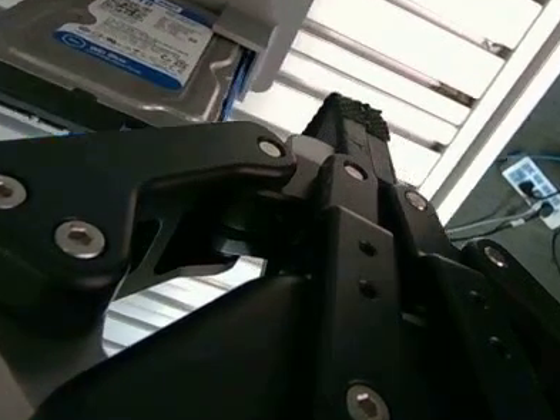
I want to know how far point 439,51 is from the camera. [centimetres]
35.6 cm
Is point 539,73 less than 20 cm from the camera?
nope
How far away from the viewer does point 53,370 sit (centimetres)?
7.0 cm
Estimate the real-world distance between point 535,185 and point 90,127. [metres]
1.321 m
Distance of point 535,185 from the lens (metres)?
1.350 m
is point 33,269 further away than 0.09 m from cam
nope
